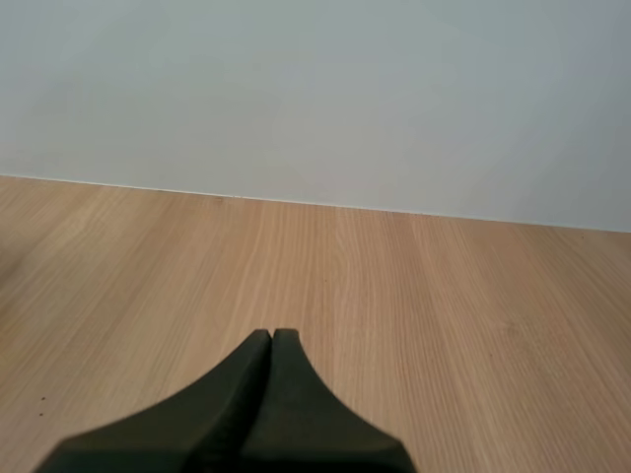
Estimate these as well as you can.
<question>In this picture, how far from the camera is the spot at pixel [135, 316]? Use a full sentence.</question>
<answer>The z-distance from the camera to the spot at pixel [135, 316] is 0.282 m.</answer>
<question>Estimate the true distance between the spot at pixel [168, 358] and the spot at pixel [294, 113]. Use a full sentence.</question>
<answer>The actual distance between the spot at pixel [168, 358] and the spot at pixel [294, 113] is close to 0.249 m.</answer>
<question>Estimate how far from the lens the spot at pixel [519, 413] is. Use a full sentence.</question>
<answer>The camera is separated from the spot at pixel [519, 413] by 0.244 m.</answer>
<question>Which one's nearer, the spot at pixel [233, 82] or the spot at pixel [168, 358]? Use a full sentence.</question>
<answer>Of the spot at pixel [233, 82] and the spot at pixel [168, 358], nearest the camera position is the spot at pixel [168, 358].</answer>
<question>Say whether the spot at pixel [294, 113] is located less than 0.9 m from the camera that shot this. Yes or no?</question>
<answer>yes</answer>
